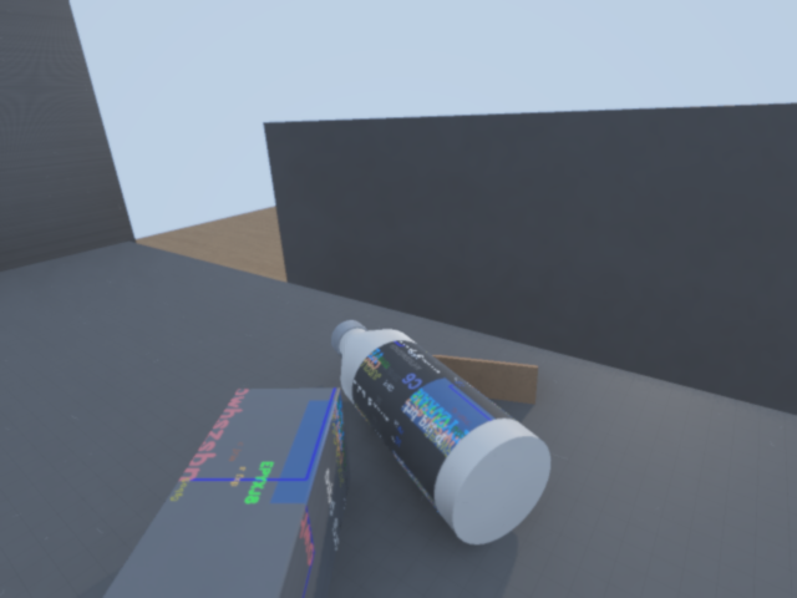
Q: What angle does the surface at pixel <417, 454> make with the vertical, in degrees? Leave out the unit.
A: 20
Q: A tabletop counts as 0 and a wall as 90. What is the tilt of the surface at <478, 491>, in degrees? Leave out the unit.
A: 90
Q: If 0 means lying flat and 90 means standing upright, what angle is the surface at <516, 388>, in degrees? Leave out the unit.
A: 90
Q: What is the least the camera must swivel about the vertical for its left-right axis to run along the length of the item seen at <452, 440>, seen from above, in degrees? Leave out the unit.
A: 61
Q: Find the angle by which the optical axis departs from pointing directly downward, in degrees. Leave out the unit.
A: 67
